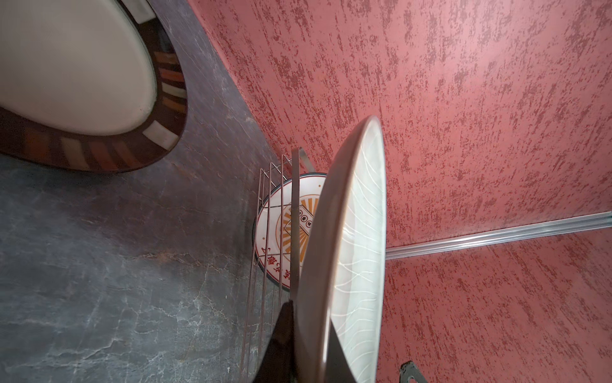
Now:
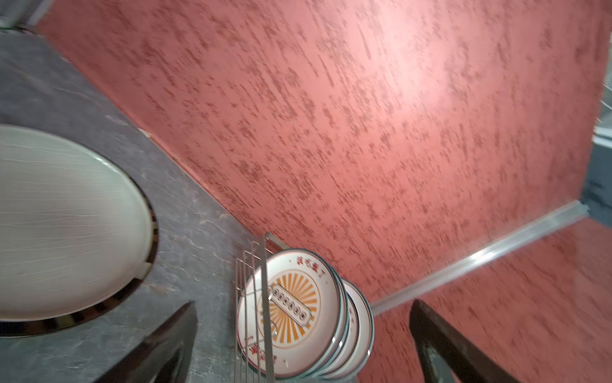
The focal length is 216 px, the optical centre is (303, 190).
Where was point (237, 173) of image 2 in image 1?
[275, 72]
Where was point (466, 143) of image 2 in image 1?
[545, 111]
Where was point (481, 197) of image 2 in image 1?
[523, 180]
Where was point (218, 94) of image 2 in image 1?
out of view
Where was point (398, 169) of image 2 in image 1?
[456, 121]
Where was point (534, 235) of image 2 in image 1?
[550, 232]
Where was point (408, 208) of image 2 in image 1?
[444, 170]
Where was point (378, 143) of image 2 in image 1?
[449, 81]
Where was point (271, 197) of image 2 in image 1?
[305, 115]
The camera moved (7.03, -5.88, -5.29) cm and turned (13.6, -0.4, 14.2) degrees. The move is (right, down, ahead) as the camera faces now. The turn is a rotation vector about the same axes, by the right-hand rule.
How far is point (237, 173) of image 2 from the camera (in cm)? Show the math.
Match in image 1: (275, 72)
Lens distortion: small, but non-square pixels can throw off triangulation
Depth ~ 54.8 cm
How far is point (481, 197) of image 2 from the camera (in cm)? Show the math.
Match in image 1: (523, 180)
Lens distortion: small
With the camera's turn undone = (523, 180) rotated by (-13.6, 0.4, -14.2) degrees = (520, 177)
Parallax in x = 520 - 481 = 39 px
Pixels from centre = 520 - 303 = 217 px
Depth = (focal length * move right - pixels from centre * move ahead) / parallax = (216 * 7.03 - 217 * (-5.29)) / 39 = (1518.48 - (-1147.93)) / 39 = 2666.41 / 39 = 68.4 cm
